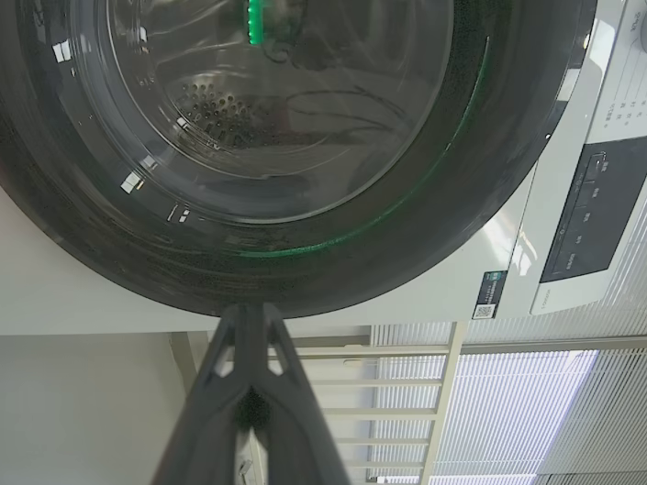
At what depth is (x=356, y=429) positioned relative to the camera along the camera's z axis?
192.8 cm

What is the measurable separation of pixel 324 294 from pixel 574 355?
1.811m

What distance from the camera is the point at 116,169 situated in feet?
1.226

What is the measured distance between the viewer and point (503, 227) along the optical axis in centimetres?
45.8

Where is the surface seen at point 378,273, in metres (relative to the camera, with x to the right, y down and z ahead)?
(0.048, 0.028, 0.419)

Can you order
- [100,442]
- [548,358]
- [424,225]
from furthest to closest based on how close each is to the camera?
[548,358] → [100,442] → [424,225]

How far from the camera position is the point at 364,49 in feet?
1.222

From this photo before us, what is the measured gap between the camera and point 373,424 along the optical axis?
1.908m

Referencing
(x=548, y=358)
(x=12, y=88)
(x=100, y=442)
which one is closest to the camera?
(x=12, y=88)

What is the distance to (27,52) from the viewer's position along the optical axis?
0.303 meters

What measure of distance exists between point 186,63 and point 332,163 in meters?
0.157

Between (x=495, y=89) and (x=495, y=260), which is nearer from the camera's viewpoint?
(x=495, y=89)

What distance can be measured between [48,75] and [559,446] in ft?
8.402

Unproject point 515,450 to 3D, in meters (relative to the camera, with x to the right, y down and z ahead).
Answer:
(0.894, 0.985, 2.263)

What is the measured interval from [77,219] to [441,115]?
1.051 feet

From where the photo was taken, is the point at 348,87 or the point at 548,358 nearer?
the point at 348,87

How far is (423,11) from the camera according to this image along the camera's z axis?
1.160 ft

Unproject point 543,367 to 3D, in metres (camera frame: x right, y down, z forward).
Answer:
(0.872, 0.501, 1.946)

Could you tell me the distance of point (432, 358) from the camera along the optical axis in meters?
1.751

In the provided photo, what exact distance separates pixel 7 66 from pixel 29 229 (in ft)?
0.583

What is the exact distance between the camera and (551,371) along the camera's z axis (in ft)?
6.429

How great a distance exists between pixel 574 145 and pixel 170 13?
0.363 m

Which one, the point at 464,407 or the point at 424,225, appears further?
the point at 464,407
